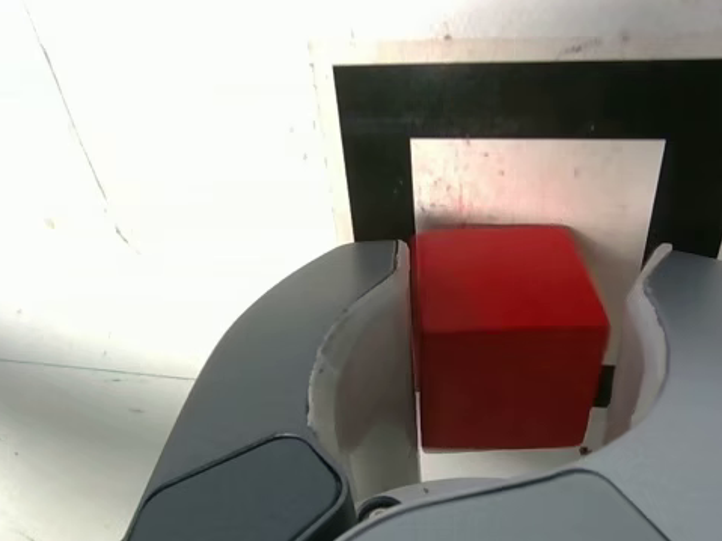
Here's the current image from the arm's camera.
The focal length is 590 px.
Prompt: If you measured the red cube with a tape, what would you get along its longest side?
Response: Around 2 inches.

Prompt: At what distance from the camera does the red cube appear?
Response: Around 5 inches.

